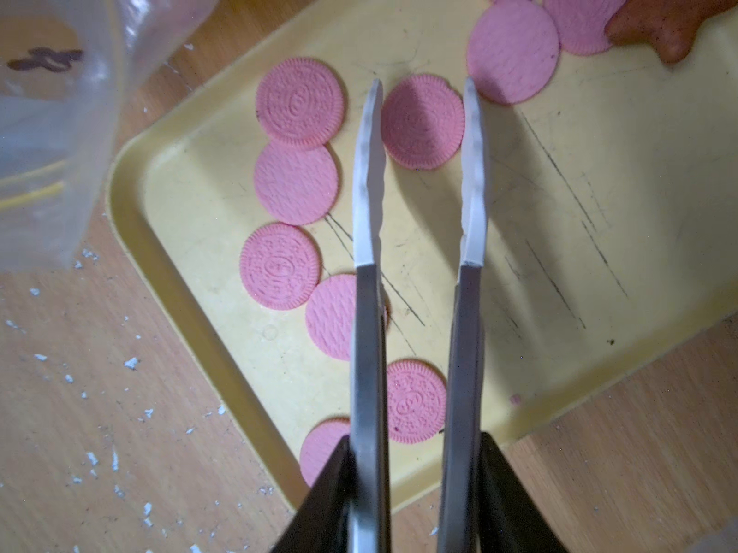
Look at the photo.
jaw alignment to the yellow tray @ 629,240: Right: 11 cm, up: 3 cm.
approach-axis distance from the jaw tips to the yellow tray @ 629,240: 9 cm.
